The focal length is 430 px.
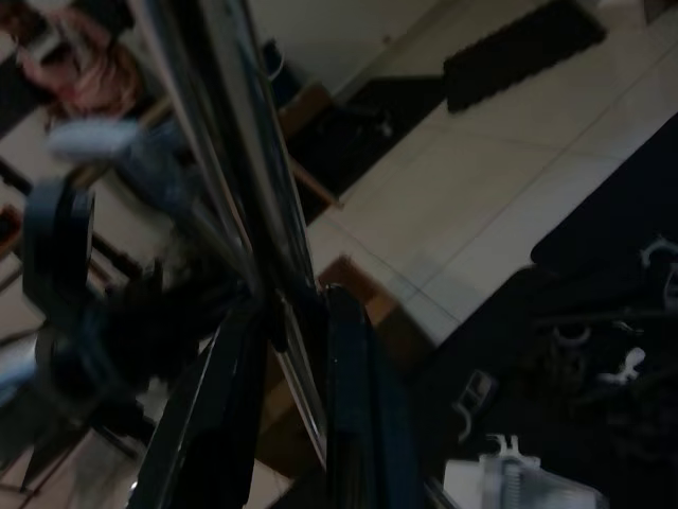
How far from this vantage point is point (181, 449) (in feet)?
0.204

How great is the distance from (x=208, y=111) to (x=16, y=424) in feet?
0.994

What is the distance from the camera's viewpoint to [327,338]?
0.081 meters

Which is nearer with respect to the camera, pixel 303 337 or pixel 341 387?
pixel 341 387

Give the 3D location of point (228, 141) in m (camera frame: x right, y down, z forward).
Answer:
(-0.018, -0.017, 0.068)

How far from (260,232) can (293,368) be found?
0.041m

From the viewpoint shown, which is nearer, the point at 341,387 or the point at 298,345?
the point at 341,387

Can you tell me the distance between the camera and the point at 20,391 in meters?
0.254

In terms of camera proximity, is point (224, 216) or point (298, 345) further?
point (298, 345)

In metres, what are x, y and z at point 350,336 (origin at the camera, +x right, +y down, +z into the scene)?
(0.001, 0.016, 0.078)

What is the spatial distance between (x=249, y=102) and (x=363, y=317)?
45 mm

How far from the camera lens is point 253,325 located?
8.9 cm

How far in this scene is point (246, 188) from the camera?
0.243ft

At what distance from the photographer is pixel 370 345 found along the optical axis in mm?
77

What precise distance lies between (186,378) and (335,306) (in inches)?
1.22

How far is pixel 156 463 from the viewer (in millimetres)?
61

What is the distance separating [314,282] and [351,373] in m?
0.027

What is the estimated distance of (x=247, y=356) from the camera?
0.079 meters

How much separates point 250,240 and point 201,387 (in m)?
0.027

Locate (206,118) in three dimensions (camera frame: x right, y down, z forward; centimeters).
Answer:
(-2.1, -2.1, 6.6)

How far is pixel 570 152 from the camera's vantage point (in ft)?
3.687
